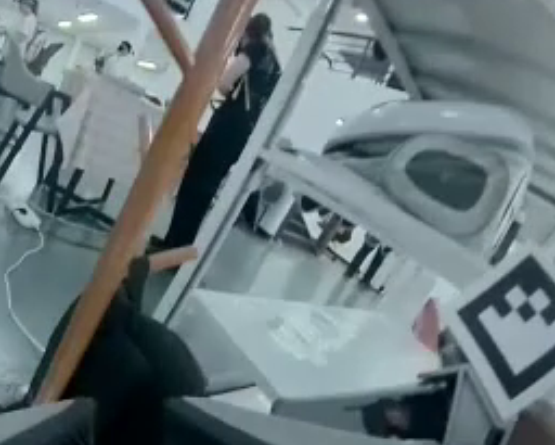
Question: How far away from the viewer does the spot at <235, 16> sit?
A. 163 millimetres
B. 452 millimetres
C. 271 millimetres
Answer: C

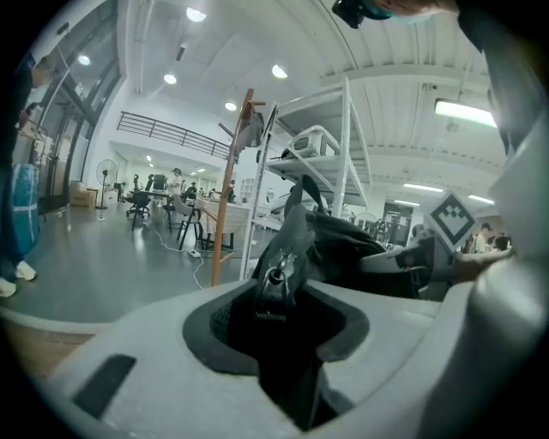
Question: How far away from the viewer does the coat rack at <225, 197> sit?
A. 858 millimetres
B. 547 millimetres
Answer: B

